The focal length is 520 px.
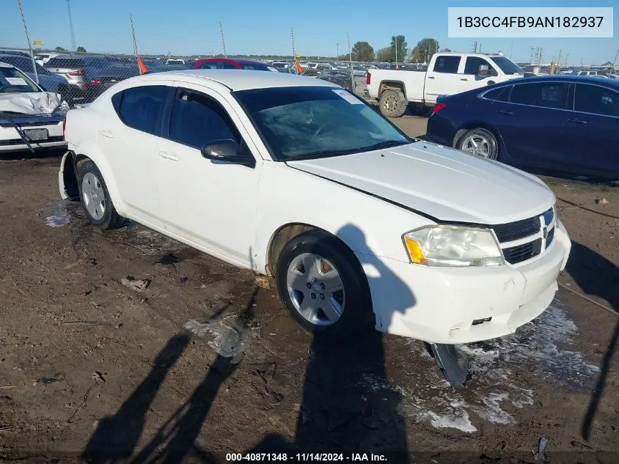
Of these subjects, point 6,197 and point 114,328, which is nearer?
point 114,328

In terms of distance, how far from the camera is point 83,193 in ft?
18.1

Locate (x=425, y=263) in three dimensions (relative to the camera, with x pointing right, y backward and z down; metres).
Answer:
(0.65, -2.90, 0.18)

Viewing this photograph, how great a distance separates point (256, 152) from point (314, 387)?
166 centimetres

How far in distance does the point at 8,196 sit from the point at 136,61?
39.4 ft

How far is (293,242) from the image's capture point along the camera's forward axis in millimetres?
3438

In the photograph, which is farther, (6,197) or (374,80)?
(374,80)

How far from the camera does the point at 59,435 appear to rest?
8.62 feet

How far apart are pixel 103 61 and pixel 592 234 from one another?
16.1 meters

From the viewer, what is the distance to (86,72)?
16115mm

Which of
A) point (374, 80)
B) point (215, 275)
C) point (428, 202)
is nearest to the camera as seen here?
point (428, 202)

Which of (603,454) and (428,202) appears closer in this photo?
(603,454)

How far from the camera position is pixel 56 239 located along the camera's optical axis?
211 inches

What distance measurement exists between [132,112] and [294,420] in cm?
332

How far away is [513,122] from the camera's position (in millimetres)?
8006

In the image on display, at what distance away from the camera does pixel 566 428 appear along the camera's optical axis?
2.75 m

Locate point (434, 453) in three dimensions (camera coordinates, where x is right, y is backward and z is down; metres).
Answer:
(0.62, -2.57, 1.10)

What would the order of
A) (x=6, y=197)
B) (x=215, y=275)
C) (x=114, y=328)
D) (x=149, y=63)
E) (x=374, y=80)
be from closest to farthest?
(x=114, y=328)
(x=215, y=275)
(x=6, y=197)
(x=374, y=80)
(x=149, y=63)

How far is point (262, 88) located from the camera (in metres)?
4.16

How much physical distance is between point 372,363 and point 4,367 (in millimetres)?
2261

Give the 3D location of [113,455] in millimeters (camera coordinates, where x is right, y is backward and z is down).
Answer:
(-945, -2497, 1078)

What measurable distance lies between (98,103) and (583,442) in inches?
196

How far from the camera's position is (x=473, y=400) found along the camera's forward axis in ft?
9.74
